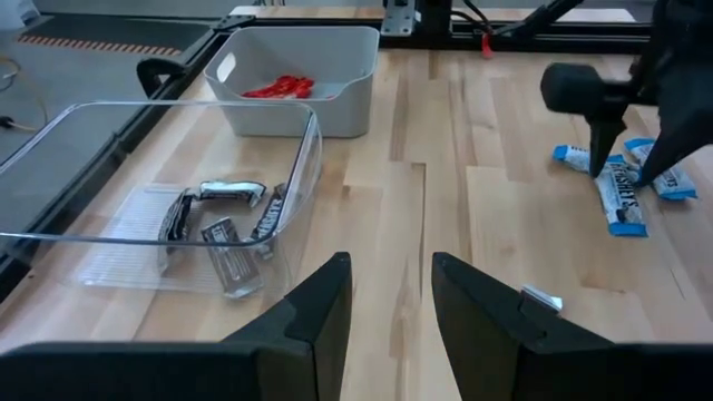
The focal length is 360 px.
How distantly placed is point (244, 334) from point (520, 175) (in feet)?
1.26

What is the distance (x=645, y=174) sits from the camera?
0.34 meters

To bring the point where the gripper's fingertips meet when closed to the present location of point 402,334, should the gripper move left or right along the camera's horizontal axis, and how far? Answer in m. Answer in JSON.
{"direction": "right", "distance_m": 0.023}

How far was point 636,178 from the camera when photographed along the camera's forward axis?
14.22 inches

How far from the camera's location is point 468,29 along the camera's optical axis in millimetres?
588

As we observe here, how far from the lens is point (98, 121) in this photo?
0.35 metres

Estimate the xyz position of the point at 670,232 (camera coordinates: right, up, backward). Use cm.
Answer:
(28.6, -2.6, -32.8)

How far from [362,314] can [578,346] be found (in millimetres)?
245

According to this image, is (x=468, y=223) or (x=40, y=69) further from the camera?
(x=40, y=69)

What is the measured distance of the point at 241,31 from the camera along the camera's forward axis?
0.47 metres

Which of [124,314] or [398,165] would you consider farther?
[398,165]

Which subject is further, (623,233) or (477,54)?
(477,54)

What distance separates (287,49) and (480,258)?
37.5cm

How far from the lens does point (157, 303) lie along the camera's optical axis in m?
0.30

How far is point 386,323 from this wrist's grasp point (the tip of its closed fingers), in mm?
190

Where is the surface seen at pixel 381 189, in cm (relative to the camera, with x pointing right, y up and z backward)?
(2.3, 1.5, -38.1)

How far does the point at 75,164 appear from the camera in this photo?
35.5 cm

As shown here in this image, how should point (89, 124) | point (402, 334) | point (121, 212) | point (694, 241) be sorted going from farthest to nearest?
1. point (121, 212)
2. point (89, 124)
3. point (694, 241)
4. point (402, 334)

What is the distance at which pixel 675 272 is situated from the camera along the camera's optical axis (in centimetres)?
30.2

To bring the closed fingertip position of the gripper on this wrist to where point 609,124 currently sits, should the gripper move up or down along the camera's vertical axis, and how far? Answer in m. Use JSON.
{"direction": "up", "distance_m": 0.087}

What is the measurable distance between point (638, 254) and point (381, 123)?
30.1 centimetres

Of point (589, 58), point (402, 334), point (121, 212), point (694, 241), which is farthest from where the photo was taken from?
point (589, 58)

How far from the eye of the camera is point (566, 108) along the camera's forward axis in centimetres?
30.0

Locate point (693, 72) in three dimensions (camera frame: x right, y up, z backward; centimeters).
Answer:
(23.7, 9.3, -25.4)

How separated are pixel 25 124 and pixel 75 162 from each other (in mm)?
2360

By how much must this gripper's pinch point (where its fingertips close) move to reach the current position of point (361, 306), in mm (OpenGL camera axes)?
(-9, -65, -185)

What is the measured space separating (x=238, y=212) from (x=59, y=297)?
0.547ft
